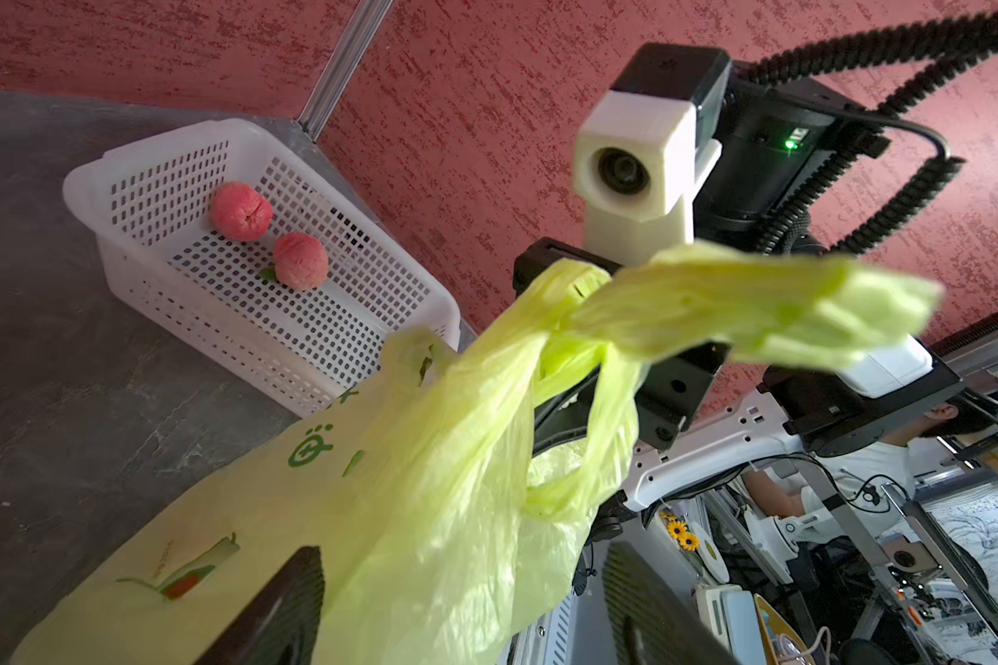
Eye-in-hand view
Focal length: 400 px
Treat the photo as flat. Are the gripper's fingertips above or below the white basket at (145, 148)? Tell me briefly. In the photo, the gripper's fingertips are below the white basket at (145, 148).
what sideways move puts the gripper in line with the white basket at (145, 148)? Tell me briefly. Close to 0.272 meters left.
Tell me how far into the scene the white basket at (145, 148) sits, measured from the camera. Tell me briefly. 0.344 meters from the camera.
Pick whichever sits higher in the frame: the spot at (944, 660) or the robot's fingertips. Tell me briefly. In the frame, the robot's fingertips appear higher than the spot at (944, 660).
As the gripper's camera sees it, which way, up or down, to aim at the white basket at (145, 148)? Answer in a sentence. Move up in the image.
